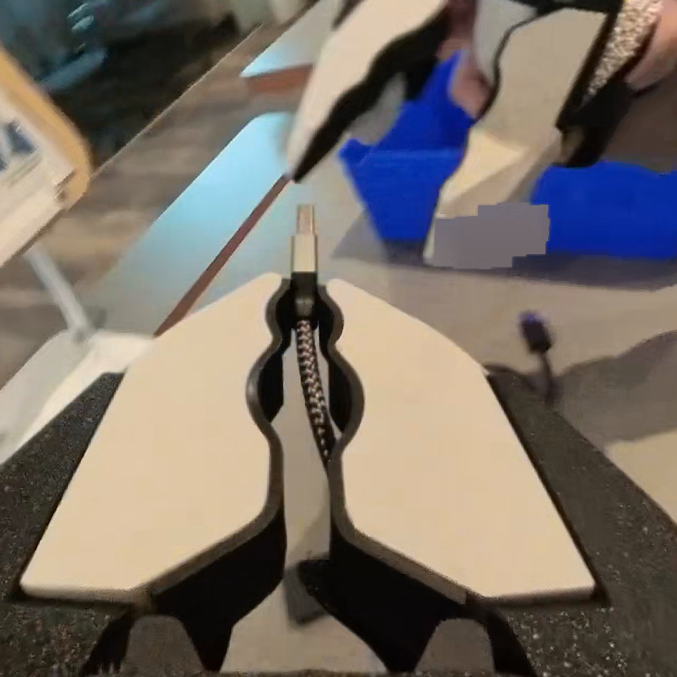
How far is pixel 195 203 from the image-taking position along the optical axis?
0.782 metres

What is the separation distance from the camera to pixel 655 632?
0.062 metres

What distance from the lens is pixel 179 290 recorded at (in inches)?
25.07

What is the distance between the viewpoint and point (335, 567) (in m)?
0.076

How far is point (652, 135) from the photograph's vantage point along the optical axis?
260 mm

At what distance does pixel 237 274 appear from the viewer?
2.048 ft

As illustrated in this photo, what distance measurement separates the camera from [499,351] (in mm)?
441

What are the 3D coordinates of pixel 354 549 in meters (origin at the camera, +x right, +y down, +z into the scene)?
(0.002, 0.025, 0.070)

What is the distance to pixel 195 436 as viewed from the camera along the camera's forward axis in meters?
0.082

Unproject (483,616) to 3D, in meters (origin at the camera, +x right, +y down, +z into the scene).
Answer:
(0.015, 0.029, 0.063)

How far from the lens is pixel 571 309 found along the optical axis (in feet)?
1.485
